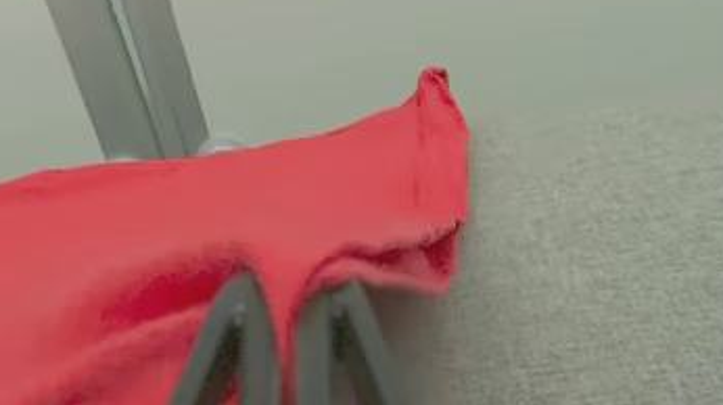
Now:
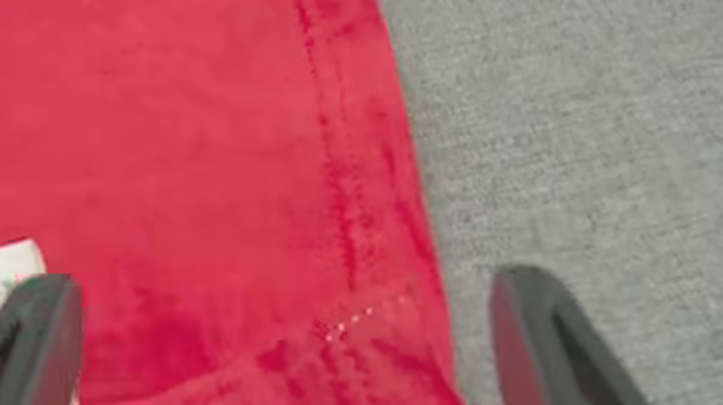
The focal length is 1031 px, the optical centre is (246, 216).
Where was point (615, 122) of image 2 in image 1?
out of view
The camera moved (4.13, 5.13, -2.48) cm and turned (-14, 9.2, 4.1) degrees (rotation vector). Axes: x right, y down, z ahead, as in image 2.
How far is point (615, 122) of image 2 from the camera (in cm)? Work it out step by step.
In image 1: out of view, so can't triangulate
Depth by eye: about 20.4 cm
